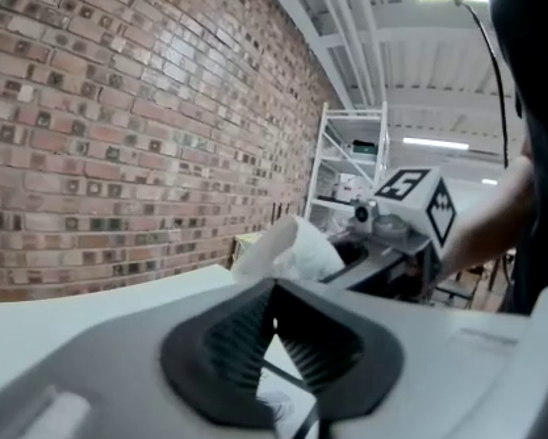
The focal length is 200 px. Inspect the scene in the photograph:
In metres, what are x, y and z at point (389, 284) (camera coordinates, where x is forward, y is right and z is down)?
(0.164, 0.101, 0.060)

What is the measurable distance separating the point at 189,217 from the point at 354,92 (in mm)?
3172

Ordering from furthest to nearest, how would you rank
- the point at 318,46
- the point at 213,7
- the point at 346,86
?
the point at 346,86 > the point at 318,46 > the point at 213,7

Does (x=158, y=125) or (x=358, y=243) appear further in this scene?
(x=158, y=125)

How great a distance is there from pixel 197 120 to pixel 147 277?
0.716 m

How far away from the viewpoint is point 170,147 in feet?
2.264

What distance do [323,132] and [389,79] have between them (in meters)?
1.842

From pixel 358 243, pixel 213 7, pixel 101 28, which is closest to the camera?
pixel 358 243

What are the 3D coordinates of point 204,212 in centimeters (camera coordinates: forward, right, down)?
(93.0, -33.6, -2.9)

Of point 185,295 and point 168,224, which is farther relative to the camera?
point 168,224

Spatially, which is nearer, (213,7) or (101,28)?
(101,28)

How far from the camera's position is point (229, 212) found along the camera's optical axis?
1.078 meters

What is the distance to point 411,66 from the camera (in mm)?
1908

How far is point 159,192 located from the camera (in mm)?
709

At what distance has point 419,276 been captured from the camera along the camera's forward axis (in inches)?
6.58

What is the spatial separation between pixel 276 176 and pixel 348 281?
130.1cm

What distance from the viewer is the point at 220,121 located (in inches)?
33.67

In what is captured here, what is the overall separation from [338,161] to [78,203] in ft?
6.223

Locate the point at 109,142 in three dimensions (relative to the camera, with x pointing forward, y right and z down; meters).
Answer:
(0.498, -0.541, -0.233)

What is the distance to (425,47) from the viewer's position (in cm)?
151.4

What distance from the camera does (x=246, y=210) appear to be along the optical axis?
3.956 ft

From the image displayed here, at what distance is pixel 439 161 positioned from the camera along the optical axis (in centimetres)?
361.1

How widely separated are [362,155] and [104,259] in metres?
1.921
